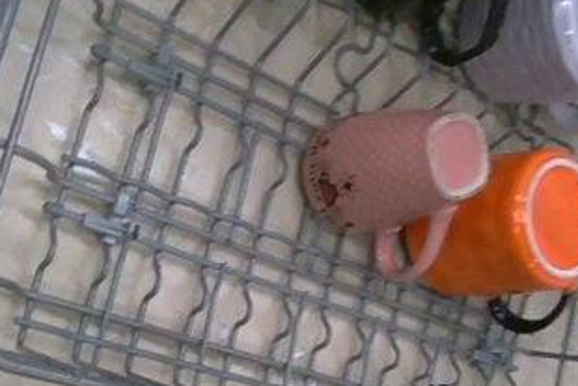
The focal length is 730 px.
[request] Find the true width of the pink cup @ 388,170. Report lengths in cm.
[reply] 9 centimetres
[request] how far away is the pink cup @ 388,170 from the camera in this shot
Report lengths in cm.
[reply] 37 centimetres
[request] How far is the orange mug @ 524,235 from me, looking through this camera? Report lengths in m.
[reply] 0.40 metres
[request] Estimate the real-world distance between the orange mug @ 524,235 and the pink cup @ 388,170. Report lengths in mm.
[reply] 88 millimetres
